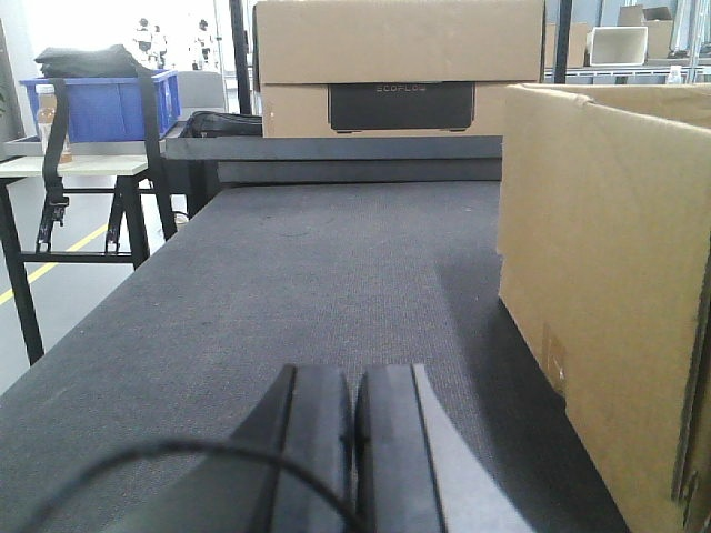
| closer: the dark printed panel located at (x=401, y=108) or the spot at (x=396, y=254) | spot at (x=396, y=254) |
| camera range to the blue plastic bin located at (x=106, y=106) (m) | 1.421 |
| direct distance the dark printed panel located at (x=401, y=108)–the blue plastic bin located at (x=106, y=106) (m) | 0.861 |
| dist the spot at (x=593, y=118) to the spot at (x=694, y=419) (m) | 0.152 |
| the spot at (x=560, y=114) z-depth (m) | 0.337 |
| the spot at (x=193, y=325) observed depth (m) | 0.508 |
